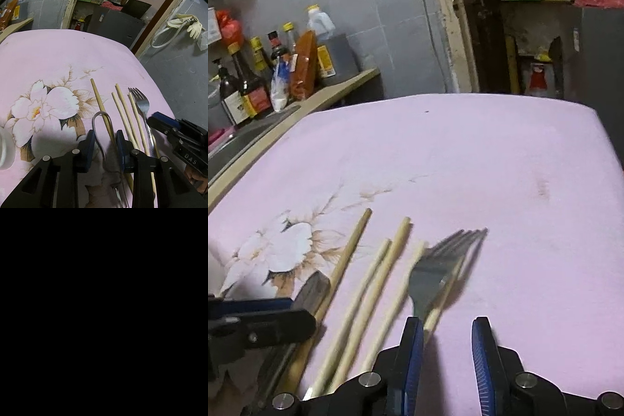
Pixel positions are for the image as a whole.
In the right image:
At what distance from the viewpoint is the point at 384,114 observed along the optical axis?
36.3cm

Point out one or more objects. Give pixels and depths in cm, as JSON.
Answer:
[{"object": "spoon bowl", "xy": [314, 289], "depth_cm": 16.4}, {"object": "fork", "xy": [429, 277], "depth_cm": 14.8}]

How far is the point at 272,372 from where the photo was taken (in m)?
0.13

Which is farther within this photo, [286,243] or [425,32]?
[425,32]

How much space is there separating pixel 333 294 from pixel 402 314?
0.168ft

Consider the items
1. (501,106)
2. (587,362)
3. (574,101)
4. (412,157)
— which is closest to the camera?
(587,362)

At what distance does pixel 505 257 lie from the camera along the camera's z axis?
0.497 ft

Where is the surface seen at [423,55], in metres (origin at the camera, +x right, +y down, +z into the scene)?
(0.010, -0.410, 0.683)

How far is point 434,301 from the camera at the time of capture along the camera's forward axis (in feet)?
0.46

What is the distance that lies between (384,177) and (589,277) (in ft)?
0.59

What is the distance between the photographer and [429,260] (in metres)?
0.16

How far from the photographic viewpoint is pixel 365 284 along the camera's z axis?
0.537ft

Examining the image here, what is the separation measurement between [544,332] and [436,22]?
2.389 feet

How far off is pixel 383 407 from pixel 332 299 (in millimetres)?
109

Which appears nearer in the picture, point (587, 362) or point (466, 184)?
point (587, 362)

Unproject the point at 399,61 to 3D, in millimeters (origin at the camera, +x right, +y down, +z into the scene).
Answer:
(-52, -406, 713)

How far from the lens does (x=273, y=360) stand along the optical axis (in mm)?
136

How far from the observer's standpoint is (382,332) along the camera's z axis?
5.35 inches
